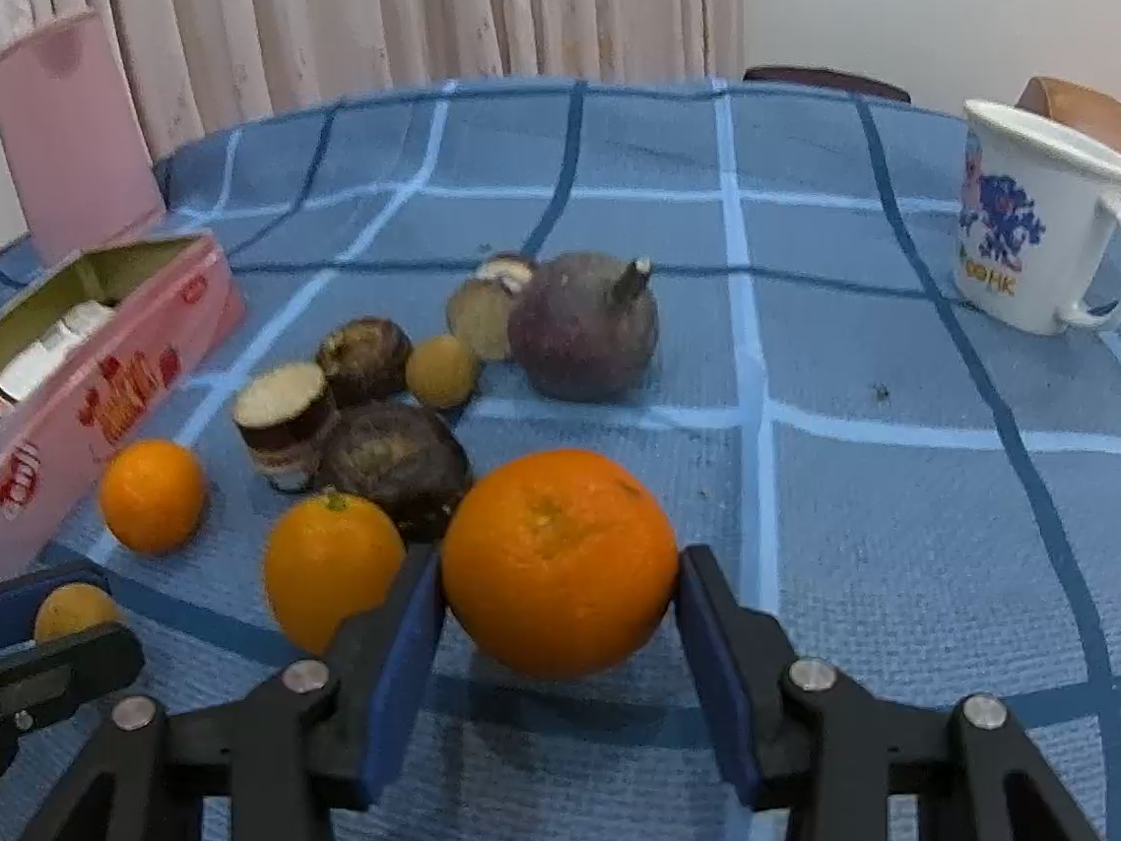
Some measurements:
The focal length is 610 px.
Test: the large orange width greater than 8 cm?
no
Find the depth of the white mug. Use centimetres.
19.9 cm
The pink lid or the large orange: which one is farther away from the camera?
the pink lid
